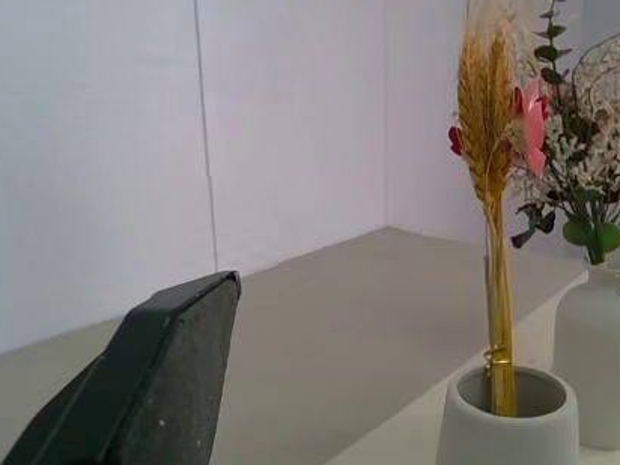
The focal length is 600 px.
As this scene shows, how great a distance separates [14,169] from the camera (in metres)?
0.65

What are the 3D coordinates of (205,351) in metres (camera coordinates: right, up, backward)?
(-0.015, -0.018, -0.089)

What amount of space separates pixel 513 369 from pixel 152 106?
60.2cm

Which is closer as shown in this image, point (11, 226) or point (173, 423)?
point (173, 423)

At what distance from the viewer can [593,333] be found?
41.3cm

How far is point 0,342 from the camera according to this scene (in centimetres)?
66.0

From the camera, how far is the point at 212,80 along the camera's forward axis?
0.81 meters

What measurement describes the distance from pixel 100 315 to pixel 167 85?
0.29 metres

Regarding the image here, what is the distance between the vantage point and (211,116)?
0.82 metres

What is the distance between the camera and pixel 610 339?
41.0cm

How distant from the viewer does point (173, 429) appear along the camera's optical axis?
0.07 meters

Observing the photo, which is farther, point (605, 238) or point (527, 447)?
point (605, 238)

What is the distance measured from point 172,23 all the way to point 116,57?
0.09 meters

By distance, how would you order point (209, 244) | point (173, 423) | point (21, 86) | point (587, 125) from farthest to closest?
point (209, 244) → point (21, 86) → point (587, 125) → point (173, 423)

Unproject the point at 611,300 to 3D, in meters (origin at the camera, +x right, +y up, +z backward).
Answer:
(0.221, -0.050, -0.411)

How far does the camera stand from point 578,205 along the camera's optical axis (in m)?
0.42

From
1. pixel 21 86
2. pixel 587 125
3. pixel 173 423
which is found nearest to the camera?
pixel 173 423

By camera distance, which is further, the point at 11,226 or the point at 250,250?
the point at 250,250

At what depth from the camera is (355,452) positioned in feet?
1.48

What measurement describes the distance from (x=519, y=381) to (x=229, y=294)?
0.701ft

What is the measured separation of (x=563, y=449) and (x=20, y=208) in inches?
23.37

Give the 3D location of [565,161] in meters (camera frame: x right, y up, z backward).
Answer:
(0.182, 0.051, -0.409)

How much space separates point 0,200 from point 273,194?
1.247 feet
